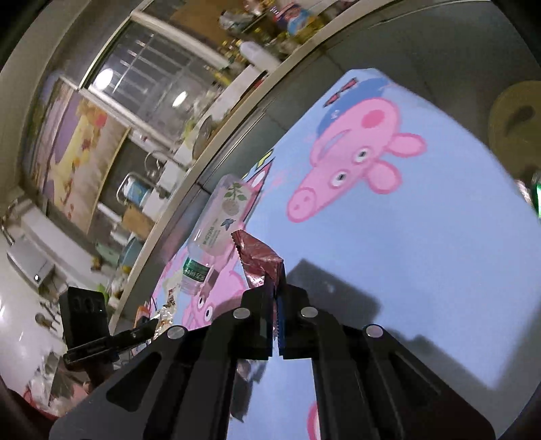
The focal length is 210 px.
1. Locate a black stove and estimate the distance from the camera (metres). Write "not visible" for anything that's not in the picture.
not visible
